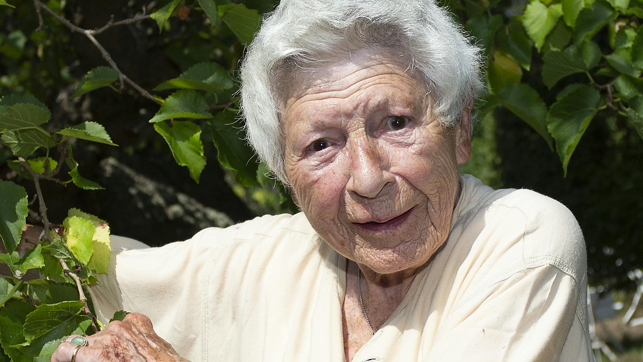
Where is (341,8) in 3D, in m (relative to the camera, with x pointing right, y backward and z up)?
(0.03, -1.70, 0.25)

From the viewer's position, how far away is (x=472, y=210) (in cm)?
178

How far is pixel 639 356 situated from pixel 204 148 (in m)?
8.83

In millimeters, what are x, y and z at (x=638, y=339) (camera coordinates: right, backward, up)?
(3342, -11950, -1684)

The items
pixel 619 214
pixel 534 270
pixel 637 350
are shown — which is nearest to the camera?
pixel 534 270

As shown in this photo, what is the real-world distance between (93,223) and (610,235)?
20.3ft

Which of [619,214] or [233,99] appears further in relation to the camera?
[619,214]

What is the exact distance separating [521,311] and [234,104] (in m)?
0.85

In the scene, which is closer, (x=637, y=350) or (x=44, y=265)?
(x=44, y=265)

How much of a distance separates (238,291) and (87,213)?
924 mm

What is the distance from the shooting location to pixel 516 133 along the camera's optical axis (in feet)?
26.8

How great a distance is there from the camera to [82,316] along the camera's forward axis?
5.97ft

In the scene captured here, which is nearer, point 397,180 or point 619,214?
point 397,180

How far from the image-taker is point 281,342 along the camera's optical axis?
1877mm

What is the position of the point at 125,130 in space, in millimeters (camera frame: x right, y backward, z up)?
(-562, -3474, 145)

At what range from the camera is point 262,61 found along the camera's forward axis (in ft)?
5.93

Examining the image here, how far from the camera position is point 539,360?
4.93 feet

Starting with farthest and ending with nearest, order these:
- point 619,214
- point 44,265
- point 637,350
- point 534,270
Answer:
1. point 637,350
2. point 619,214
3. point 44,265
4. point 534,270

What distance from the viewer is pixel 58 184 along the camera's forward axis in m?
2.32

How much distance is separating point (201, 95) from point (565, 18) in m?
0.73

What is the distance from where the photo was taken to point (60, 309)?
175 centimetres

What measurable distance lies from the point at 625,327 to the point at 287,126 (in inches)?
445

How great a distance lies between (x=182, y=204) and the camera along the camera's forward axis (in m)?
3.69
